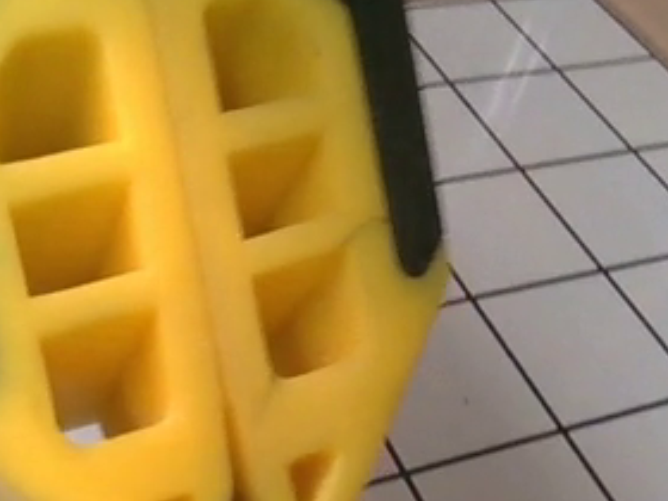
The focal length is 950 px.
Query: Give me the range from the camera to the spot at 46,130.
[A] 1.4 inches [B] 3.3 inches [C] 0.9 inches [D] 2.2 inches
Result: B
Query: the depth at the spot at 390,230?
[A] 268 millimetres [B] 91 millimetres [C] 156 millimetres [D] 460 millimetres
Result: B
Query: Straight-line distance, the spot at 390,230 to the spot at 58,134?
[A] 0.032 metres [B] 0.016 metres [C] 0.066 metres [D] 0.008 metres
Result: A
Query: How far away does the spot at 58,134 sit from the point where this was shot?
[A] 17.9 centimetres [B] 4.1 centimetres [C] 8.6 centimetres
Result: C
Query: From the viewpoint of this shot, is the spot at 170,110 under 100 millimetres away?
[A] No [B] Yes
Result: B
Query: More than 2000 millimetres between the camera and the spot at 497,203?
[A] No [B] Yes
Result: A
